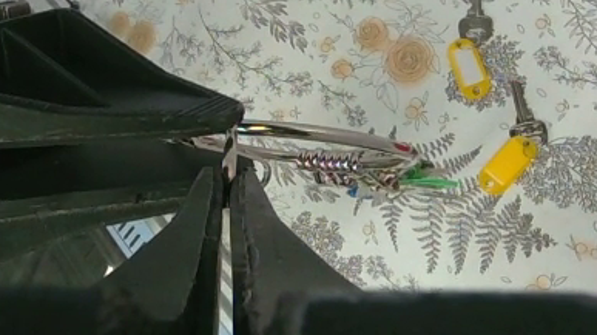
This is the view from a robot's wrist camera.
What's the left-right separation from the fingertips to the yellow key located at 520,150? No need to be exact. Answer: 0.21 m to the right, roughly.
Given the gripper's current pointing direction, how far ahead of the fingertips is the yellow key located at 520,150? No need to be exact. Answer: That'd be 0.17 m.
